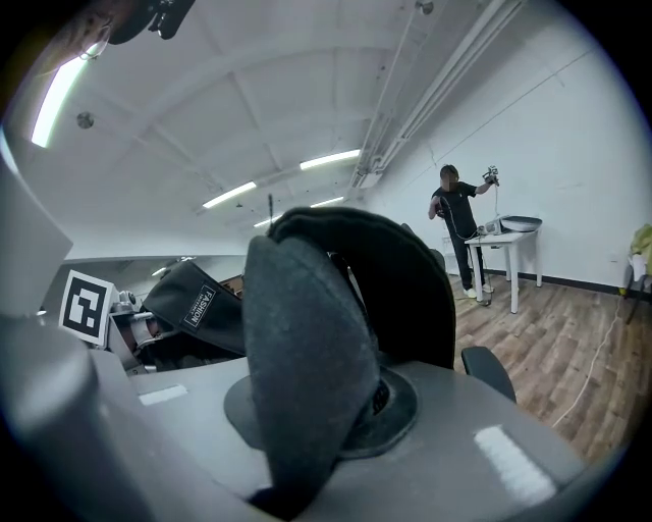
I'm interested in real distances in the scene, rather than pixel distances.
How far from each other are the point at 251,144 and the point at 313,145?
1428 mm

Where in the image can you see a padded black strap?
(305,356)

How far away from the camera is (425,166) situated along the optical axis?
2.537m

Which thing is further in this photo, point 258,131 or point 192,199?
point 192,199

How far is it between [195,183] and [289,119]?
263.9 cm

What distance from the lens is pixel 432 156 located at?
224.7 cm

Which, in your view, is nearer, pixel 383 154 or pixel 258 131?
pixel 258 131

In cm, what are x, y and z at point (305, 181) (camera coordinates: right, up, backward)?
(-61.6, 257.0, -460.5)

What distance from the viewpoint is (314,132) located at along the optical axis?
108.06 inches

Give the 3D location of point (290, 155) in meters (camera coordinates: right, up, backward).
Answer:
(-0.817, 2.603, -3.284)

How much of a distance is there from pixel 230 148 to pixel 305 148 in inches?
66.30

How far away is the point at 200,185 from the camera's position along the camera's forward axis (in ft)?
9.734

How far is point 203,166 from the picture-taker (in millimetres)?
2511

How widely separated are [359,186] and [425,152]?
244.8 cm

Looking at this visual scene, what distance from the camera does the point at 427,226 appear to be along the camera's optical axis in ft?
10.225

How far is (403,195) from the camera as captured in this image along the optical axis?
3.621 m

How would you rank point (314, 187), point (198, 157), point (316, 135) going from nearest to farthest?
1. point (198, 157)
2. point (316, 135)
3. point (314, 187)

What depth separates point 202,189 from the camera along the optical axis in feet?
10.260
